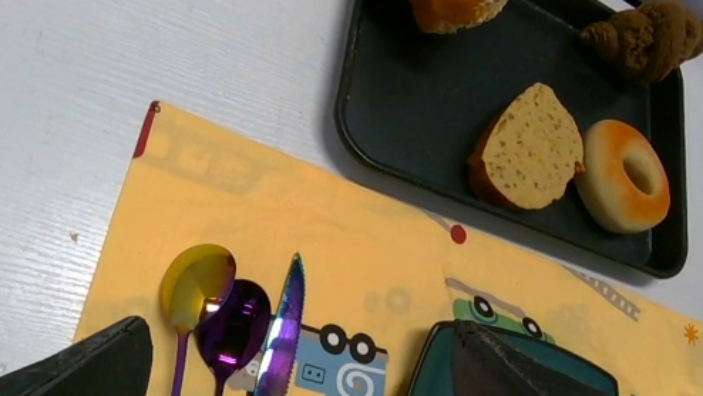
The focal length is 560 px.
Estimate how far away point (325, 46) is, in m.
0.39
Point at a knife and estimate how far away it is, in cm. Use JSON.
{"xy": [265, 392], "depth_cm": 32.2}
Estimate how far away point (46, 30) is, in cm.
31.5
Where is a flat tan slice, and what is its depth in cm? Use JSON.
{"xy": [525, 147], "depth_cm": 42.1}
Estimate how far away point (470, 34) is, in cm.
45.2
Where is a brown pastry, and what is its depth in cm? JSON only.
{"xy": [649, 36], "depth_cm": 47.5}
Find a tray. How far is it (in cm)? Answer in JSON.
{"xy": [429, 93], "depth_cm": 42.0}
